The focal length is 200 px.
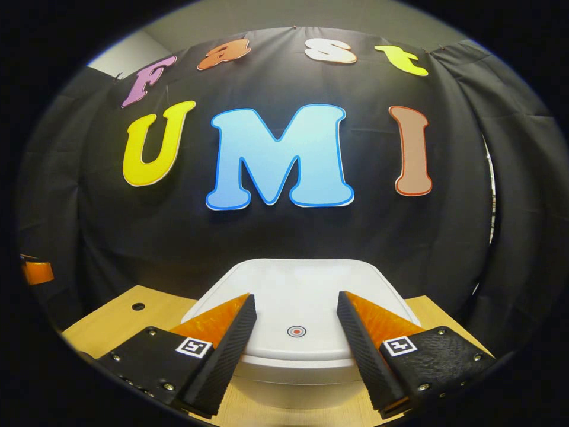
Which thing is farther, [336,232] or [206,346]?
[336,232]

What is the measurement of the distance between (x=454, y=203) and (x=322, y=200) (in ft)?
1.428

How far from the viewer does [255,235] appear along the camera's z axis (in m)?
0.457

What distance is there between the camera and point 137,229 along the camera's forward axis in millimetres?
499

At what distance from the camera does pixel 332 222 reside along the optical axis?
44.1 cm

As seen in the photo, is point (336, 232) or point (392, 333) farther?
point (336, 232)

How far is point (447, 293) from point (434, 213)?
33.1 cm

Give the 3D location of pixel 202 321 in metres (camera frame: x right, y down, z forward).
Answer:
(-0.052, 0.074, 0.090)

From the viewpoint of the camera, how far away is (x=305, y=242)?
1.479 ft

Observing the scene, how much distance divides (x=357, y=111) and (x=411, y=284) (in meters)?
0.605

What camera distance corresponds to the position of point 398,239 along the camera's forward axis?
0.449 m

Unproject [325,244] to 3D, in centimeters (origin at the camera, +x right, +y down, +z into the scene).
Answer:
(10.1, 8.5, 45.1)

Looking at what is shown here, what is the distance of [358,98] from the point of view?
40.0cm

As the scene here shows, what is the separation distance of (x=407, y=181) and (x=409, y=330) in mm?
465

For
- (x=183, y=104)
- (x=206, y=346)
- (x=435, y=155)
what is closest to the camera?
(x=206, y=346)

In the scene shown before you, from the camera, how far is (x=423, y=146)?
399mm

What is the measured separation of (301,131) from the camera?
0.407 m

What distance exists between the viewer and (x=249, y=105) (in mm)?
425

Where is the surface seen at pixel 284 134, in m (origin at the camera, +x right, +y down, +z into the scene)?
(-0.002, -0.211, 0.410)

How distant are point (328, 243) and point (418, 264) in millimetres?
315

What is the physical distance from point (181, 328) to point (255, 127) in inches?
18.10

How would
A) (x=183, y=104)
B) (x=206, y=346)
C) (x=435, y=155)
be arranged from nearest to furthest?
1. (x=206, y=346)
2. (x=435, y=155)
3. (x=183, y=104)

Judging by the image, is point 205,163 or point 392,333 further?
point 205,163
